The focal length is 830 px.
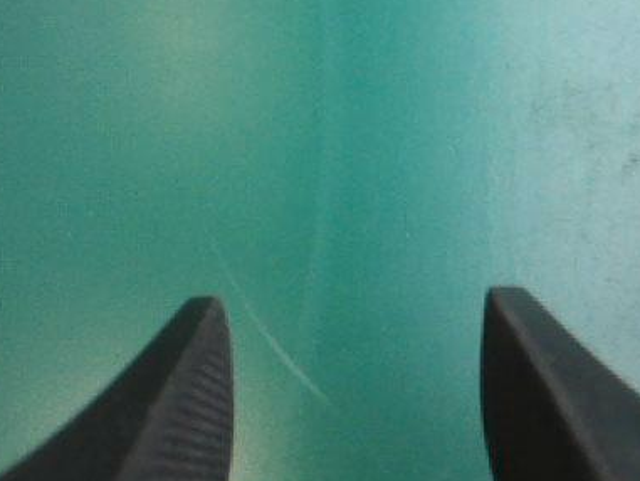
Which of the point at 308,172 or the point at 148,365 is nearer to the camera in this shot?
the point at 148,365

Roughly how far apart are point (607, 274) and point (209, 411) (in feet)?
0.800

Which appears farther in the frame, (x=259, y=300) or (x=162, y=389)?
(x=259, y=300)

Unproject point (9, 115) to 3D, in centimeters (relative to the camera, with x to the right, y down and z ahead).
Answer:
(-14.2, -5.8, 38.3)

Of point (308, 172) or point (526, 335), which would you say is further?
point (308, 172)

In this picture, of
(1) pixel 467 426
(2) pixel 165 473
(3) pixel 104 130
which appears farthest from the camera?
(3) pixel 104 130

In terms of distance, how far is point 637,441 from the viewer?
0.080 metres

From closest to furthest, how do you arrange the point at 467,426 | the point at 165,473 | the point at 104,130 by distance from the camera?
the point at 165,473 < the point at 467,426 < the point at 104,130

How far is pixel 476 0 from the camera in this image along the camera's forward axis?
35.3 cm

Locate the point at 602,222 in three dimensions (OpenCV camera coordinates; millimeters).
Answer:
(110, -7, 322)

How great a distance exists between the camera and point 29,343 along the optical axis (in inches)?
14.02

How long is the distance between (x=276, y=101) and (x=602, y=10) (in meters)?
0.145

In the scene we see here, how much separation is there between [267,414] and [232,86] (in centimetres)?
14.0

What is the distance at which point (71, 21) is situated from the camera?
0.388 metres

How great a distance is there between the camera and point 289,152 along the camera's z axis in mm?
353

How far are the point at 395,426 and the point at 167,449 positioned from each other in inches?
9.43

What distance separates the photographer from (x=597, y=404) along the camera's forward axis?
0.284 ft

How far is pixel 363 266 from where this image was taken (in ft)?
1.103

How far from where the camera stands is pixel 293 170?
35.1cm

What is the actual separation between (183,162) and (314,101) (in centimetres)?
6.3

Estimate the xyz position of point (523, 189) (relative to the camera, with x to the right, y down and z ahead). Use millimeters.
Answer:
(81, -20, 331)

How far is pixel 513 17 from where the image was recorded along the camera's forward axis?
0.348m

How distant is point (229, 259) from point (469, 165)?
10.6 centimetres
